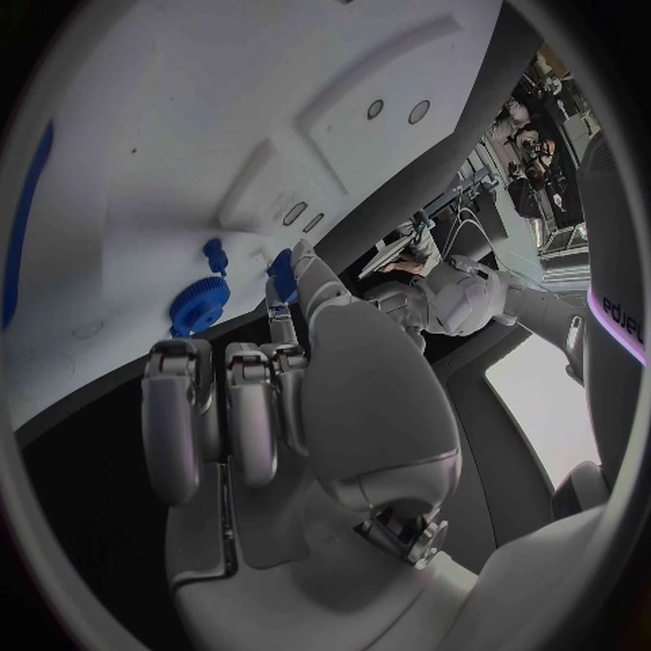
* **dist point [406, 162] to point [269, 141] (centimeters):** 17.1
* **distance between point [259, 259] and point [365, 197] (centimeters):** 13.9
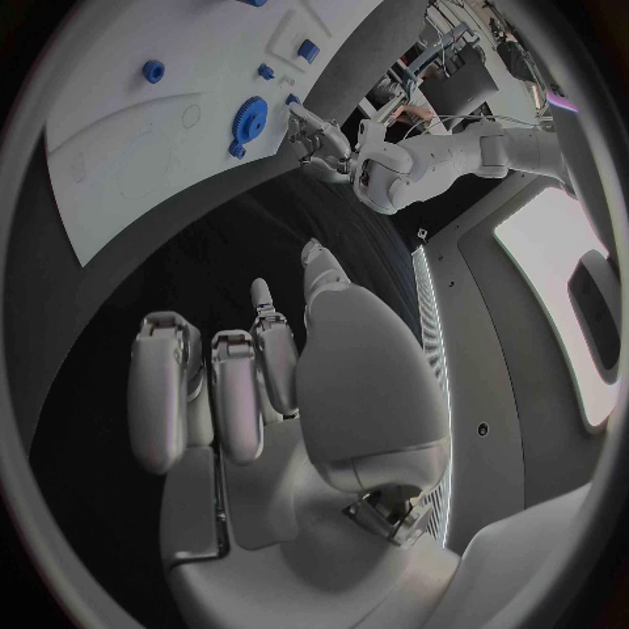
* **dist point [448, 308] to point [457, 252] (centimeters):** 88.3
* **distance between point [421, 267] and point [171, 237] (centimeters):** 300.4
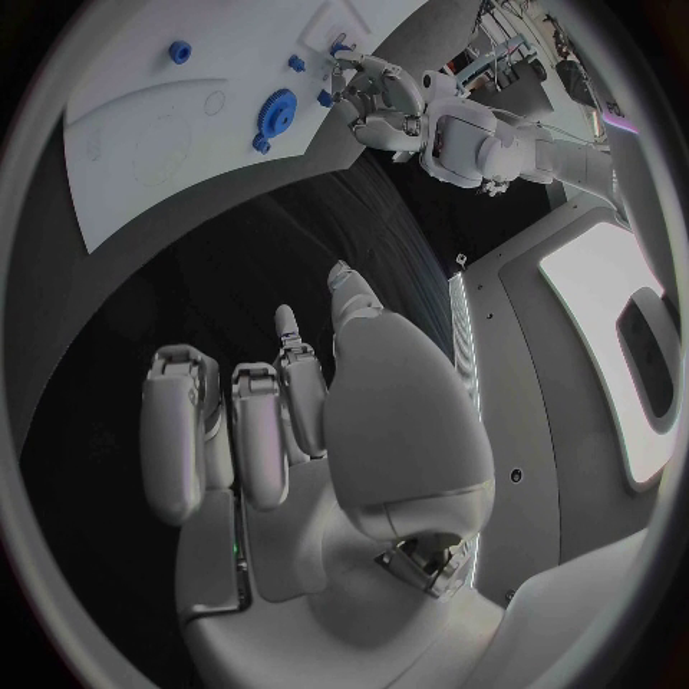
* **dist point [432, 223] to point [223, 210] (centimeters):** 312.6
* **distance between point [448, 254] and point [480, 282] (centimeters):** 71.9
